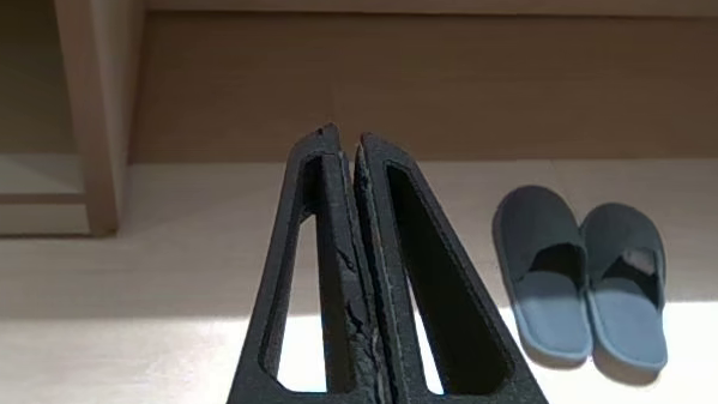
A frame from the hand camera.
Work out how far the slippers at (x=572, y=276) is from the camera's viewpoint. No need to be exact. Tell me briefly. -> I'd say 38 in.
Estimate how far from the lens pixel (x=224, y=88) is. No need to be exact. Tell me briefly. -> Depth: 47 in.
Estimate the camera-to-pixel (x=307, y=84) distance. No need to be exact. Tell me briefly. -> Maybe 48 in.
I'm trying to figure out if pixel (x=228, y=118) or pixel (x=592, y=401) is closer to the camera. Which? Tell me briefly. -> Pixel (x=592, y=401) is nearer the lens.
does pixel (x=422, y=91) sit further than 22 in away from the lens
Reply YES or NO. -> YES.
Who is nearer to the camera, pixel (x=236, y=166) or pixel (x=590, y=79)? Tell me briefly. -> Pixel (x=236, y=166), I think.
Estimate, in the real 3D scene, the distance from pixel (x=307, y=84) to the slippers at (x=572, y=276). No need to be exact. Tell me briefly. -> 20 in or so.
